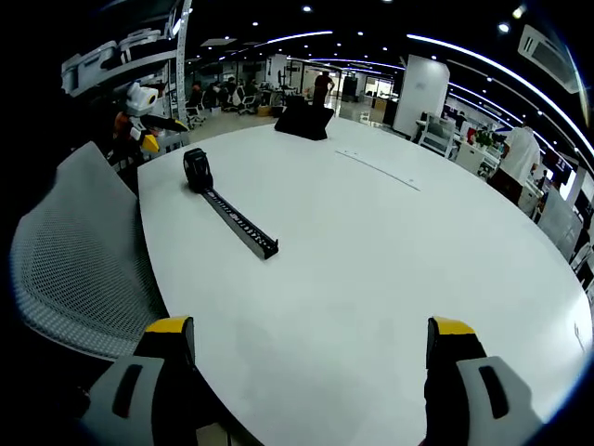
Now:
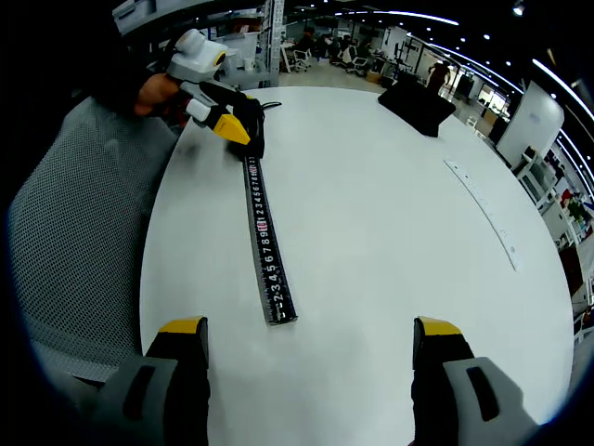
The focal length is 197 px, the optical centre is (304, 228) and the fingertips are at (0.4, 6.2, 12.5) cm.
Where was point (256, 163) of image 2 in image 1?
[211, 190]
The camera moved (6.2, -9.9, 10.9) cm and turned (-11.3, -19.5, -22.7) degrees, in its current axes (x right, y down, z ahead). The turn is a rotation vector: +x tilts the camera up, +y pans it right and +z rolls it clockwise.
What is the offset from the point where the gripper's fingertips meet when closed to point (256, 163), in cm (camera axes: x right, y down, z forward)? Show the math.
Match in image 1: (211, 190)
Lens distortion: too large to triangulate
Estimated depth ≈ 26.5 cm
Right of the camera ≈ -6.8 cm
Down from the camera ≈ -9.3 cm
From the fingertips = (right, down, depth) − fingertips = (-6.8, -9.3, 26.5) − (0.4, 6.2, 12.5) = (-7.2, -15.5, 14.0) cm
Between the fingers? no
